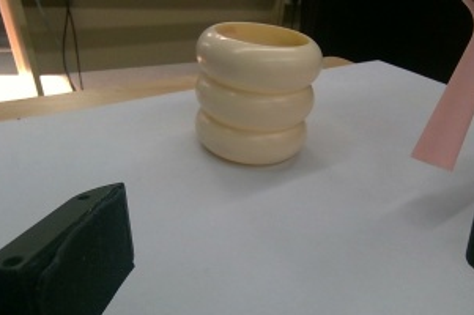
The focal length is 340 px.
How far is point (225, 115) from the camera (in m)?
0.27
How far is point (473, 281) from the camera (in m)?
0.22
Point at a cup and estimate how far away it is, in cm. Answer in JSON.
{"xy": [259, 59], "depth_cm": 24.1}
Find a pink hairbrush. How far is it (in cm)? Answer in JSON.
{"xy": [438, 145], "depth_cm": 22.8}
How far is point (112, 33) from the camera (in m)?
1.33
